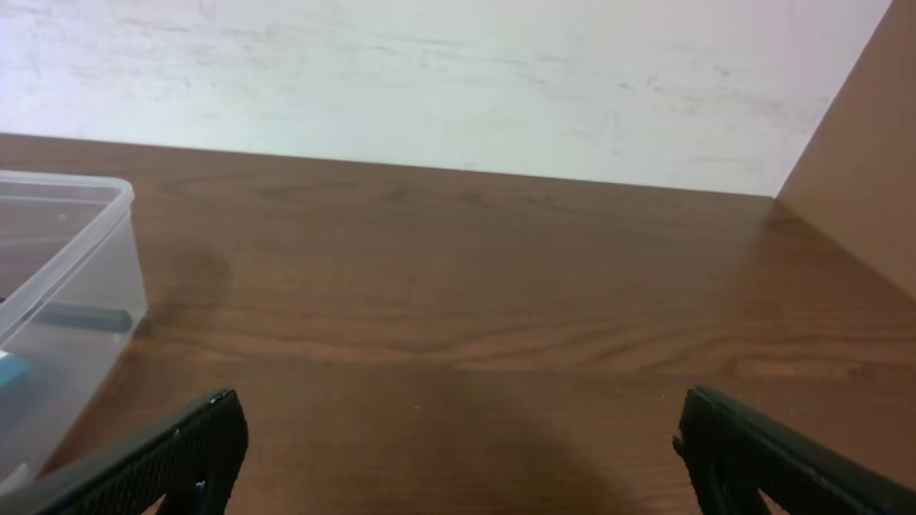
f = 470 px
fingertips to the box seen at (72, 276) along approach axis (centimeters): 13.4
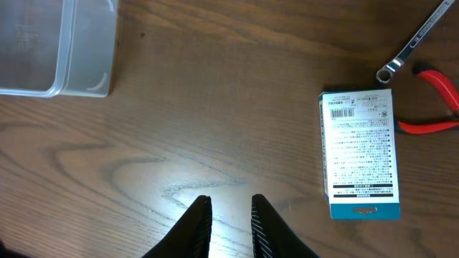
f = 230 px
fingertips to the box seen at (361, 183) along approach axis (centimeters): 14.5
